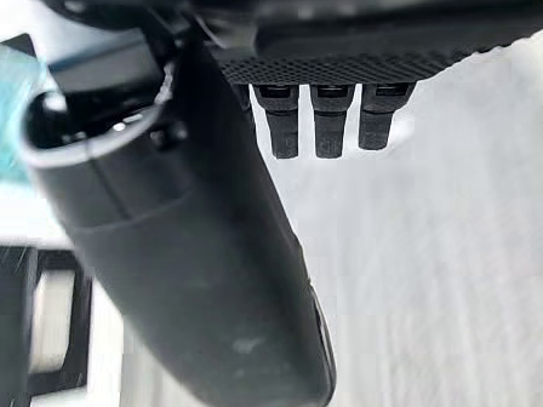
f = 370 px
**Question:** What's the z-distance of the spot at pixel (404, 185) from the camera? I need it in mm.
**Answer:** Its depth is about 744 mm.

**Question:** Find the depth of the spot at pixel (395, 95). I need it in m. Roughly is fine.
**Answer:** I'd estimate 0.12 m.

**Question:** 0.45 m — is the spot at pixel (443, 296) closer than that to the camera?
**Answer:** No

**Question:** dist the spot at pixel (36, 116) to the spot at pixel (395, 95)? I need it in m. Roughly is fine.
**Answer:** About 0.10 m.

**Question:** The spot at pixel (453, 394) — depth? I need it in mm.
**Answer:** The spot at pixel (453, 394) sits about 632 mm away.

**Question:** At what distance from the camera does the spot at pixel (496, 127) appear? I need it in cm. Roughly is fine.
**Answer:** It's about 61 cm away.

